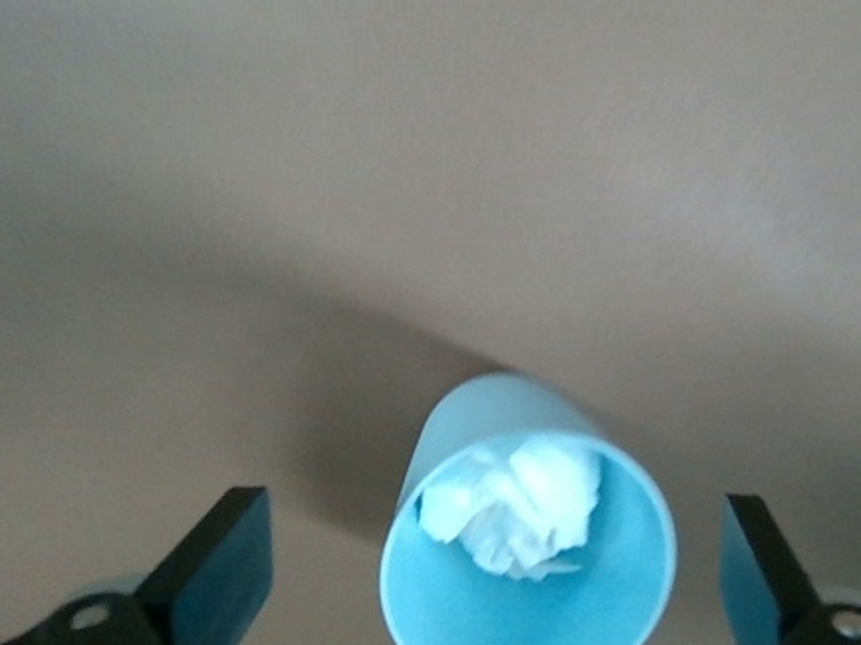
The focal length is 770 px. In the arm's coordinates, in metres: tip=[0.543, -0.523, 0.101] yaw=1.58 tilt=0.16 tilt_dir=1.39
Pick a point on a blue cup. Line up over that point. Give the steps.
Blue cup: pixel (496, 642)
Spot straight below the gripper: (476, 430)
Gap right in the picture ≈ 0.003 m
Gap up in the picture ≈ -0.056 m
Picture right, in the arm's axes = (cos(yaw), sin(yaw)) = (cos(1.58), sin(1.58)) = (-0.009, 1.000)
Picture up, in the arm's axes = (-sin(yaw), cos(yaw)) = (-1.000, -0.009)
Move = gap right * picture right + gap up * picture up = 0.003 * (-0.009, 1.000) + (-0.056) * (-1.000, -0.009) = (0.056, 0.004) m
Target = tip + move = (0.543, -0.523) + (0.056, 0.004) = (0.599, -0.519) m
Length of the move = sqrt(0.056^2 + 0.004^2) = 0.056 m
Lined up already (within 0.02 m)? 0.056 >= 0.02, so no
